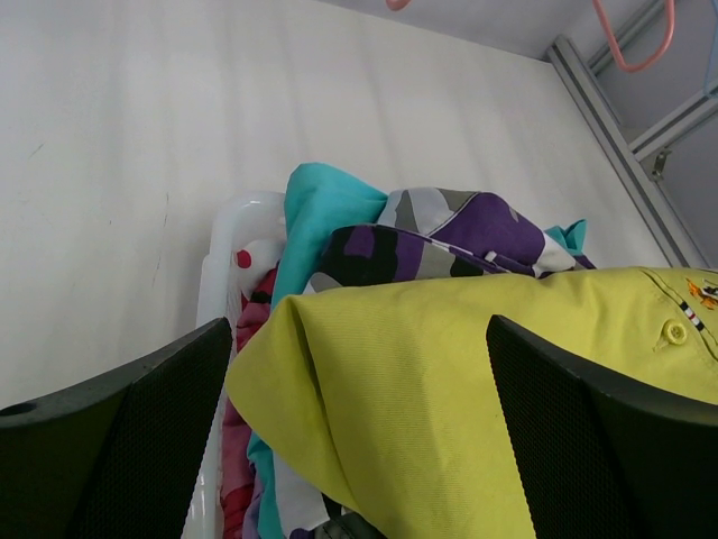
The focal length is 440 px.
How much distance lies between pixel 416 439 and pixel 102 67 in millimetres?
501

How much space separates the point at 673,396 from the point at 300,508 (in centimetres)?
16.9

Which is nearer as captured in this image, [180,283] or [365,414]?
[365,414]

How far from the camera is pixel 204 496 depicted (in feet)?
0.847

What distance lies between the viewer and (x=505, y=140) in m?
0.696

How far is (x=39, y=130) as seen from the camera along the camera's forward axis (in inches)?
15.90

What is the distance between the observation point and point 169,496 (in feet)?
0.332

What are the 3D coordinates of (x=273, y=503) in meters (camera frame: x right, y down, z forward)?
(-0.047, 0.120, 0.226)

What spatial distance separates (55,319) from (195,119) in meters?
0.254

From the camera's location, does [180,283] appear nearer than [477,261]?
No

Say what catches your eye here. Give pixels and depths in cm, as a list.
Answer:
- yellow cloth (449, 382): 19.8 cm
- camouflage (449, 225): 28.7 cm

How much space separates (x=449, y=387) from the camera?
19.7cm

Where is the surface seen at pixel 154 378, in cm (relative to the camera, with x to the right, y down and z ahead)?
(-4.5, 2.3, 9.4)

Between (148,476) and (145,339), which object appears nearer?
(148,476)

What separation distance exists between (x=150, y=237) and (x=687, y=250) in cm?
78.8

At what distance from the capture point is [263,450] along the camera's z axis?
0.821ft

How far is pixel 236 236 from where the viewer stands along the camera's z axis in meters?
0.341

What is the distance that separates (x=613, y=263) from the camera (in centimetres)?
66.1
